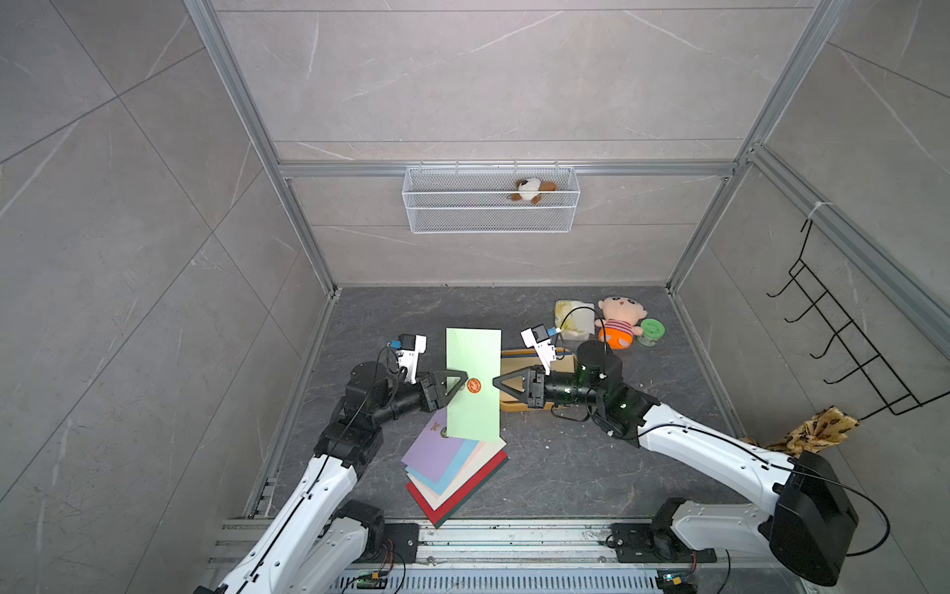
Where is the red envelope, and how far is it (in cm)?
(438, 516), 77.9 cm
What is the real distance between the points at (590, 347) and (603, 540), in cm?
45.7
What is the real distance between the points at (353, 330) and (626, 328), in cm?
81.9
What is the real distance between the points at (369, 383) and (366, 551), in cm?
33.0
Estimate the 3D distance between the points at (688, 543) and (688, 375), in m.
0.51
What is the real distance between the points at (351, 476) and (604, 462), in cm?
59.6
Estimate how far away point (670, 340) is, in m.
1.09
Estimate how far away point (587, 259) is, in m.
1.19
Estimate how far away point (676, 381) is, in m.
1.00
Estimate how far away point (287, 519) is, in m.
0.46
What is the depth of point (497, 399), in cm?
69.3
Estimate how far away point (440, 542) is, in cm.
76.4
